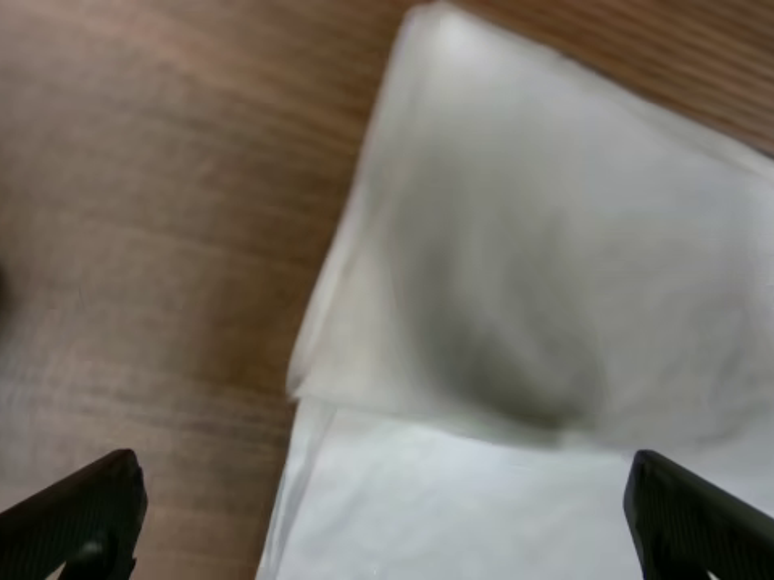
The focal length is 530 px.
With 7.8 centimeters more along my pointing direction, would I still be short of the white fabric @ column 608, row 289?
no
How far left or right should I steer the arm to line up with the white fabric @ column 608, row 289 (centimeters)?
right 5.1 centimeters
